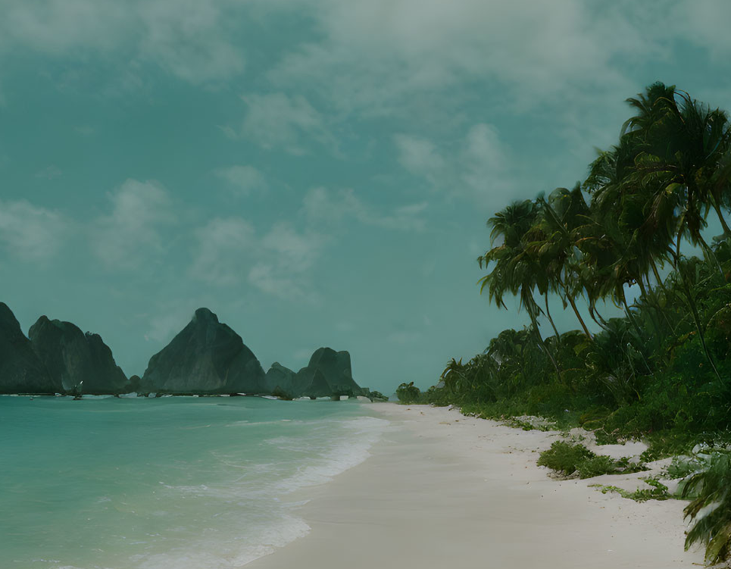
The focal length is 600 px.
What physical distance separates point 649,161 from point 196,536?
49.0 ft

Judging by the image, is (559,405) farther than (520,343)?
No

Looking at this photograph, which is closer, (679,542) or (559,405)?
(679,542)

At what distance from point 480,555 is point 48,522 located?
21.9 feet

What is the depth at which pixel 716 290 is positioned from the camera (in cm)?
1518

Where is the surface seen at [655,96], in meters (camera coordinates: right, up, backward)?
(9.37, 6.13, -22.67)

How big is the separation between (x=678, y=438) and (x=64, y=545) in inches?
502

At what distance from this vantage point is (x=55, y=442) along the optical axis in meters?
24.5

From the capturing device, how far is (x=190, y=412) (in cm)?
6171

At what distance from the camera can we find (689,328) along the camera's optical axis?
1949 cm

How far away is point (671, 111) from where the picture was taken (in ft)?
56.5

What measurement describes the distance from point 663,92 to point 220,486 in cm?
1673

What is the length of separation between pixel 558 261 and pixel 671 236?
12901mm

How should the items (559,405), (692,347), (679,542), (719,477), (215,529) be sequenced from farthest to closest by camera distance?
(559,405) → (692,347) → (215,529) → (679,542) → (719,477)

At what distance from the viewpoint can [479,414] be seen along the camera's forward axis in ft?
146

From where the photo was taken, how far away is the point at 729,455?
5.74 metres

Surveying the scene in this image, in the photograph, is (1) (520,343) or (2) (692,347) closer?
(2) (692,347)

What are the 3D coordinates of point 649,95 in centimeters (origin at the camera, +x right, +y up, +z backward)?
(976, 658, -2410)

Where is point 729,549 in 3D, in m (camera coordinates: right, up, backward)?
(3.20, -2.42, -5.90)

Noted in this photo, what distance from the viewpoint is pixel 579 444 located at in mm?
16063

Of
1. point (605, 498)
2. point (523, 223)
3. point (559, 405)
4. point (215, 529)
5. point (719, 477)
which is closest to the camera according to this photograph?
point (719, 477)

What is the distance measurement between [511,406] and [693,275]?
12191 millimetres

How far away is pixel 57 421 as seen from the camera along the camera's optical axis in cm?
4113
